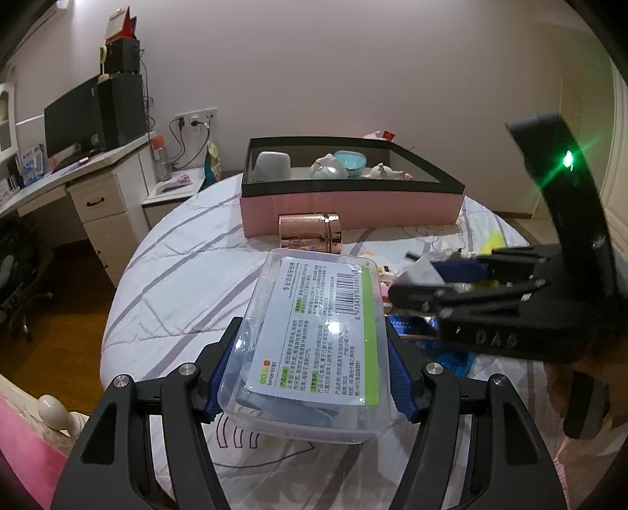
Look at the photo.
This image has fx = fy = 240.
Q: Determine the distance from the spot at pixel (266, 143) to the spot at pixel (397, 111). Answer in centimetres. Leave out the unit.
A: 126.8
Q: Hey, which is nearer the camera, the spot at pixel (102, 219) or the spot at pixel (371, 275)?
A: spot at pixel (371, 275)
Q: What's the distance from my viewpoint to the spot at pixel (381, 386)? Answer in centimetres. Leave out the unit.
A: 7.2
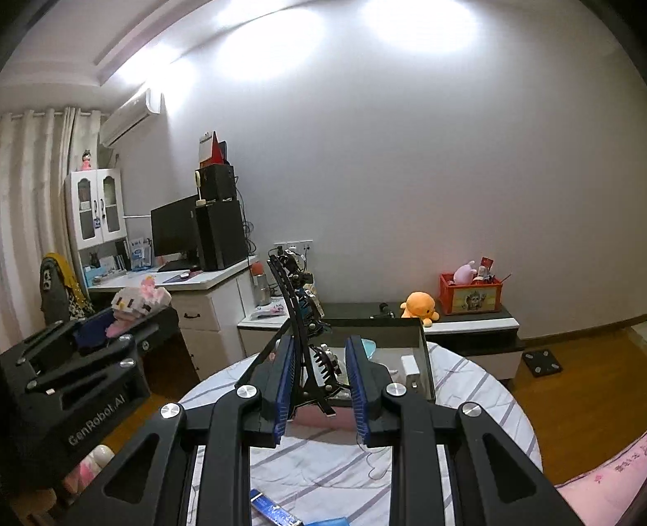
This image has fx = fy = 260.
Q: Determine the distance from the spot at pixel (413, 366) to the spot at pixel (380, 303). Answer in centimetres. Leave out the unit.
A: 108.9
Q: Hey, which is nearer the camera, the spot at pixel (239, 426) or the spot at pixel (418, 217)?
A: spot at pixel (239, 426)
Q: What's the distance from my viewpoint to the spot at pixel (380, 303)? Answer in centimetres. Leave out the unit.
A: 141.2
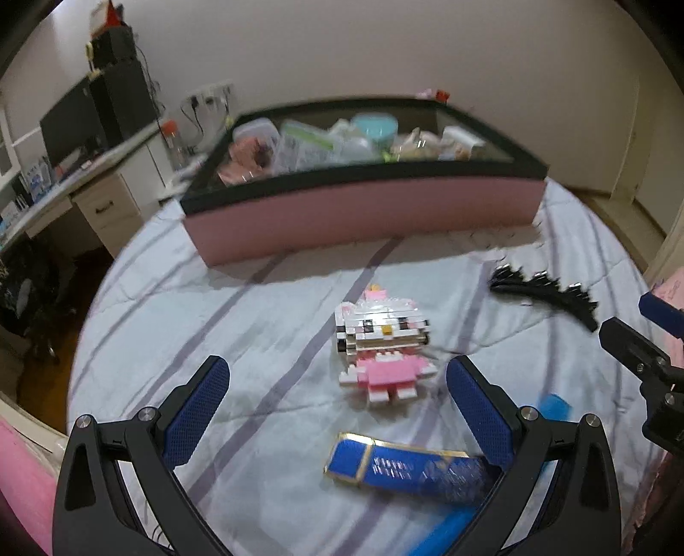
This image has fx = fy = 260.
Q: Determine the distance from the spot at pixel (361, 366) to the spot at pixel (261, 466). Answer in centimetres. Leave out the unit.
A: 6.4
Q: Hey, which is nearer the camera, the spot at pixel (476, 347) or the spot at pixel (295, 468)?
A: spot at pixel (295, 468)
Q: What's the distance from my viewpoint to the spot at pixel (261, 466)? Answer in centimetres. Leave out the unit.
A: 9.1
